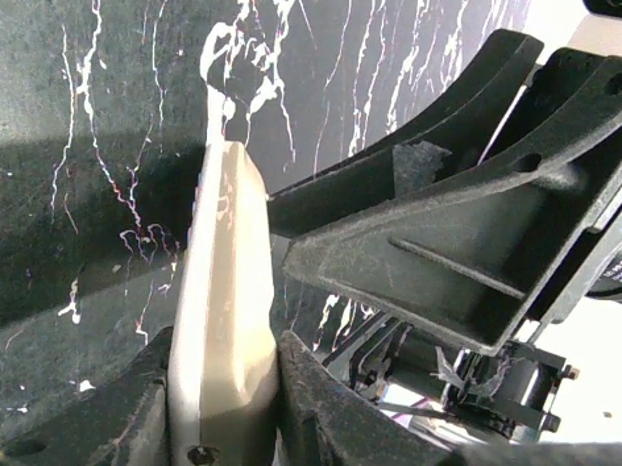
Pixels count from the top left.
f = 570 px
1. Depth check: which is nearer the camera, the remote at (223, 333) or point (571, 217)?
the remote at (223, 333)
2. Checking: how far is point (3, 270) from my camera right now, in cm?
approximately 14.3 cm
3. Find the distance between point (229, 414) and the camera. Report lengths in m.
approximately 0.098 m
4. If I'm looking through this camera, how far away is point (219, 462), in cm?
approximately 10.1 cm
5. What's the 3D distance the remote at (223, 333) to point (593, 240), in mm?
approximately 141 mm
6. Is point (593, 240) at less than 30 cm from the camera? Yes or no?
yes
